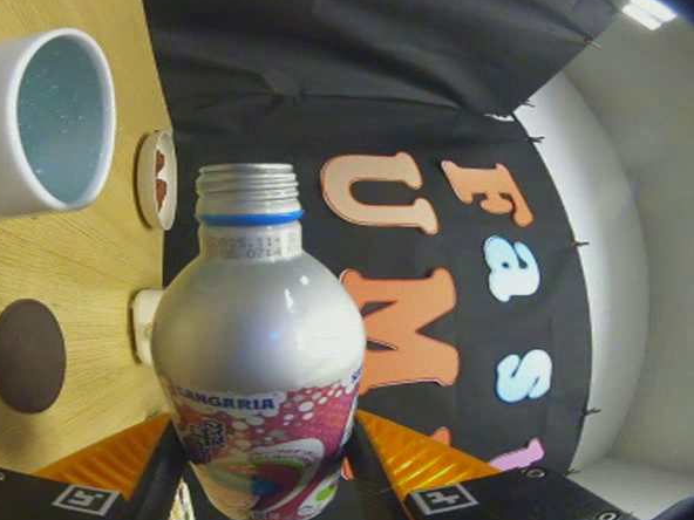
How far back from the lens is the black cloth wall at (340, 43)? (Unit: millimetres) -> 758
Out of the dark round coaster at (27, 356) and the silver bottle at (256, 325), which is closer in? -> silver bottle
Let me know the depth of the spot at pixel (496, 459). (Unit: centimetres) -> 90.6
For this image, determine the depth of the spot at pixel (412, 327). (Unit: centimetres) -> 92.8
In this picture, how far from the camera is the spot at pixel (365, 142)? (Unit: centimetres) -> 101.6
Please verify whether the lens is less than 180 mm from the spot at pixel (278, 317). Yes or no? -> Yes
